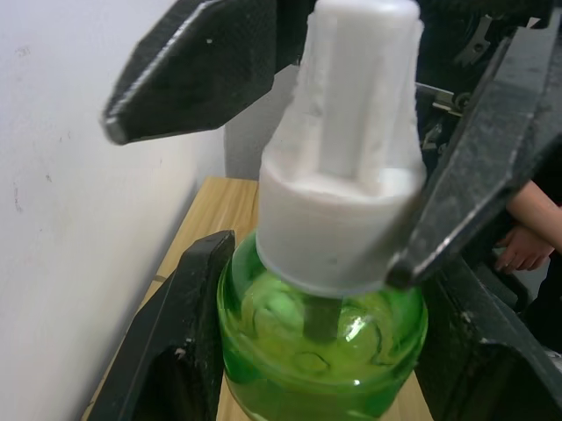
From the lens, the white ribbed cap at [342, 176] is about 5.2 centimetres away.
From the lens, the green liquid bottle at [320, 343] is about 6.0 centimetres away.
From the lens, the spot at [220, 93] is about 6.9 centimetres away.
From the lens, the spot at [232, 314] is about 6.6 centimetres away.
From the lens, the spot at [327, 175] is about 5.3 centimetres away.
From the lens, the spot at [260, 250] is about 6.4 centimetres away.
